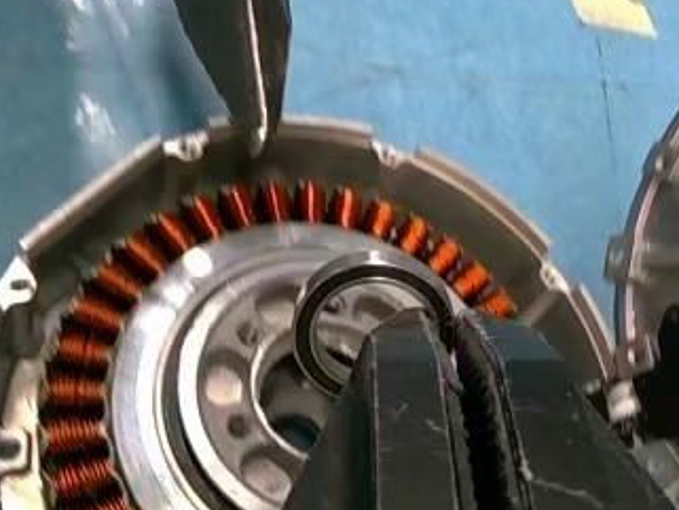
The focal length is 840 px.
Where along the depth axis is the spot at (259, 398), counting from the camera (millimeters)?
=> 112
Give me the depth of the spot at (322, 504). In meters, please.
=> 0.065
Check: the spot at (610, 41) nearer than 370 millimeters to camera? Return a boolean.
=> true
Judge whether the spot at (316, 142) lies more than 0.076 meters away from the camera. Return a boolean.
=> true
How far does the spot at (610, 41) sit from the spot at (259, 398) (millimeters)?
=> 150
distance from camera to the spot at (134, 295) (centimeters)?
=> 11.6
